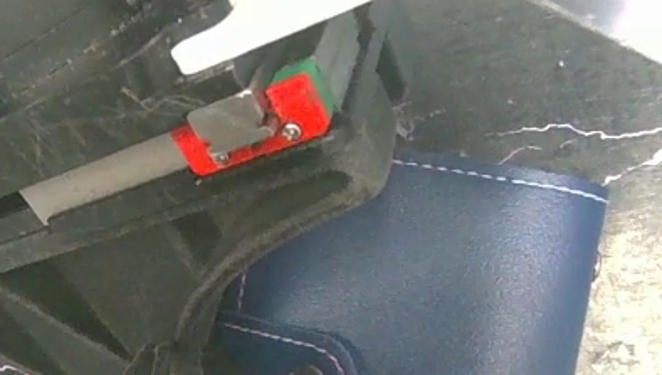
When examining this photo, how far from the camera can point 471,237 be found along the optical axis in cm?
15.9

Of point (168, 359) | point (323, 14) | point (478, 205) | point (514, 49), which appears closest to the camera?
point (323, 14)

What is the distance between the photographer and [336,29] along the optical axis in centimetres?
9.9

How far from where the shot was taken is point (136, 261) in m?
0.132

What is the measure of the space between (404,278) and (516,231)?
0.024 m

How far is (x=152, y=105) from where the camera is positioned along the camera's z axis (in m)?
0.089

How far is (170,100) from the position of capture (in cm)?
8.8

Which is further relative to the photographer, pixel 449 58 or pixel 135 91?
pixel 449 58

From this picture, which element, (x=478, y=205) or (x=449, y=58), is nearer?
(x=478, y=205)

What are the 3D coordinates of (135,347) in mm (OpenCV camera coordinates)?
(-41, 34, 148)

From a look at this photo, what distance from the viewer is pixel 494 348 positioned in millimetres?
155

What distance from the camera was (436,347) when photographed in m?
0.156

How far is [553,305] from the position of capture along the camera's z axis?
0.526 ft

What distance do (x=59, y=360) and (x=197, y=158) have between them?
8.8cm

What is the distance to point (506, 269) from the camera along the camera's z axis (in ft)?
0.517

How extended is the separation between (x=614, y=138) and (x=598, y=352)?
4.8 centimetres

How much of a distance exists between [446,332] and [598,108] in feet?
0.210

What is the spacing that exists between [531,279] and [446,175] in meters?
0.028

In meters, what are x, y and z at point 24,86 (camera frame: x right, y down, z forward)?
(-0.043, -0.014, 0.098)

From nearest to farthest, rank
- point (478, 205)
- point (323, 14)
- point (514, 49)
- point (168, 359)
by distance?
point (323, 14), point (168, 359), point (478, 205), point (514, 49)

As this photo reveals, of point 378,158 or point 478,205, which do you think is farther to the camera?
point 478,205

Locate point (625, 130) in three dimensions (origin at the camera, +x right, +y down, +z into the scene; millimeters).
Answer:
(64, -12, 179)
